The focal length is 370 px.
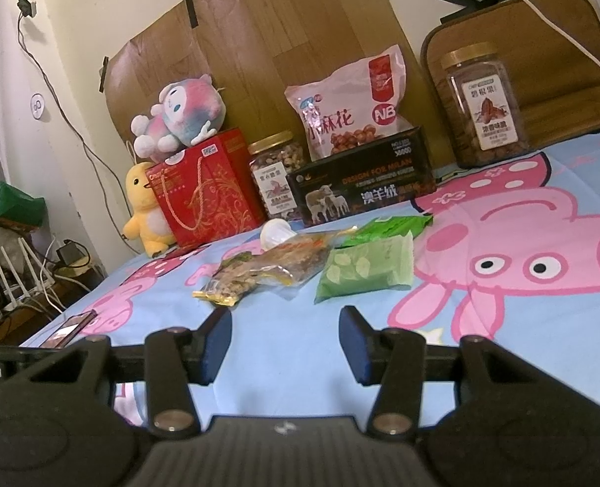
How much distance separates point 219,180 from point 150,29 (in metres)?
0.455

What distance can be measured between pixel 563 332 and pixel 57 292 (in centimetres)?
104.3

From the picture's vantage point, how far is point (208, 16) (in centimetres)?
68.4

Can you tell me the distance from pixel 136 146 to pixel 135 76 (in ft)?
0.822

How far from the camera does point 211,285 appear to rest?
391 mm

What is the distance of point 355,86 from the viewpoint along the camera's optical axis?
618mm

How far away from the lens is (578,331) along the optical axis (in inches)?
6.15

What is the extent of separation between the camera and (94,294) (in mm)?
699

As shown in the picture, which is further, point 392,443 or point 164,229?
point 164,229

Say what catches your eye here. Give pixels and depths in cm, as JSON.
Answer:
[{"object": "phone", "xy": [68, 329], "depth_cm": 51.2}]

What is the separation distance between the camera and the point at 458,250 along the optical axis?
292mm

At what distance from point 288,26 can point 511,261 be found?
2.038ft

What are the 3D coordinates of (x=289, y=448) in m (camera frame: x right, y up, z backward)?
(-0.001, -0.031, -0.049)

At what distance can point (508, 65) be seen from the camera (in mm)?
516

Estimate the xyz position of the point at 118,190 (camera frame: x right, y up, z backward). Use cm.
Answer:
(-53.3, 15.3, -99.0)

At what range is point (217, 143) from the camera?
66.1 centimetres

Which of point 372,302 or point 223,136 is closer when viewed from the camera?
point 372,302

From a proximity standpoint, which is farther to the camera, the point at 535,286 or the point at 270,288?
the point at 270,288
